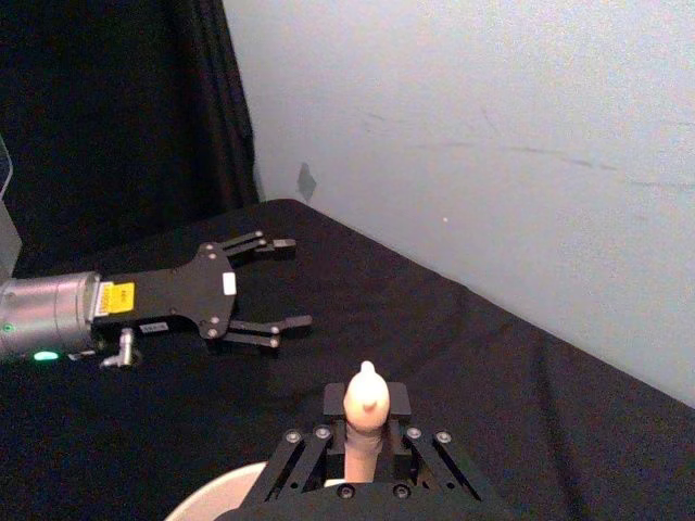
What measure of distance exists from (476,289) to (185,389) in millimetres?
337

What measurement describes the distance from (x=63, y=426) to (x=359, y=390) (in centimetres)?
36.8

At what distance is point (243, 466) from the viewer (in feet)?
1.089

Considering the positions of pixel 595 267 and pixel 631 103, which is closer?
pixel 631 103

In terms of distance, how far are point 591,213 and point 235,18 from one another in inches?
27.94

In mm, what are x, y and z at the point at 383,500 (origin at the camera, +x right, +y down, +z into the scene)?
(9, 54, 95)

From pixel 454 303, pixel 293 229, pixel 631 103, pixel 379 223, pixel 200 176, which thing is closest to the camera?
pixel 631 103

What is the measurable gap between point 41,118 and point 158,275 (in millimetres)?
618

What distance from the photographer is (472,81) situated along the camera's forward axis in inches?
16.32

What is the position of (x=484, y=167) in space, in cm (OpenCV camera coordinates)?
(14.3, -9.6, 43.8)

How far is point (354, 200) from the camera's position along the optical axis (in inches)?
26.09

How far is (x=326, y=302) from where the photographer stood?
20.49 inches

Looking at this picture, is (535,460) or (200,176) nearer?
(535,460)

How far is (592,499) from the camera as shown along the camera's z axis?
28.6cm

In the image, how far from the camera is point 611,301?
37.5 cm

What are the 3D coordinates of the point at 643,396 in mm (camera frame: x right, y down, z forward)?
(247, 113, 351)

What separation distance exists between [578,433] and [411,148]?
0.346m

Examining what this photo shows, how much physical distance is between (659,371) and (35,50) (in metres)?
0.950

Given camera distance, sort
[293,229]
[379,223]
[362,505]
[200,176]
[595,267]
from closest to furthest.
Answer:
1. [362,505]
2. [595,267]
3. [379,223]
4. [293,229]
5. [200,176]

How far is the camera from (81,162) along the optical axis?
2.567 feet

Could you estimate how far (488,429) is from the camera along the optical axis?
0.342 metres

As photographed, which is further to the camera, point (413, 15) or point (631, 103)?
point (413, 15)

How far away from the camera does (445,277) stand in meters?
0.538
